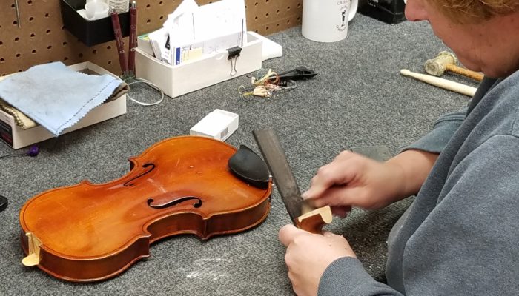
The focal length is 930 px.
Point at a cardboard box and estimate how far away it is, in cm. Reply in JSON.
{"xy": [199, 68], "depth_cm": 156.6}
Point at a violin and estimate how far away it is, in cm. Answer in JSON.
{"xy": [146, 207], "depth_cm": 121.3}
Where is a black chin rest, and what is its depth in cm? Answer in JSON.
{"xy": [249, 167], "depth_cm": 127.3}
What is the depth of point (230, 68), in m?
1.621
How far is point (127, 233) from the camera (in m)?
1.166
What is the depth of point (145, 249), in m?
1.174
